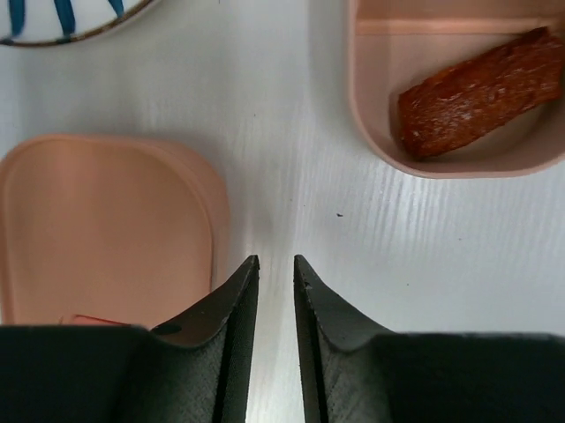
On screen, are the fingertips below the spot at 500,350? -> No.
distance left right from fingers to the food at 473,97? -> Best guess: 8.9 centimetres right.
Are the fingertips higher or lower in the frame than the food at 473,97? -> In the frame, the fingertips appear lower than the food at 473,97.
